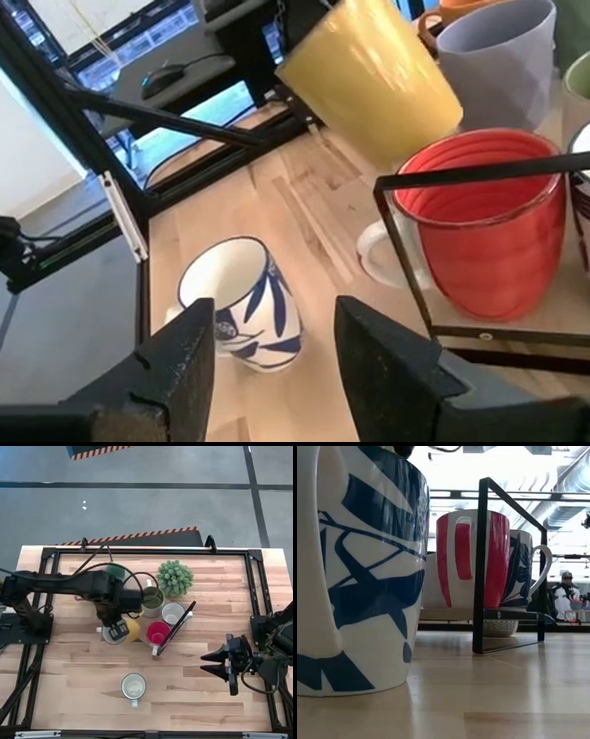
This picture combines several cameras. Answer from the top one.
gap fingertips the red mug @ (482, 227):
15.8 cm.
the white mug @ (242, 314) distance (gripper tips):
22.5 cm.
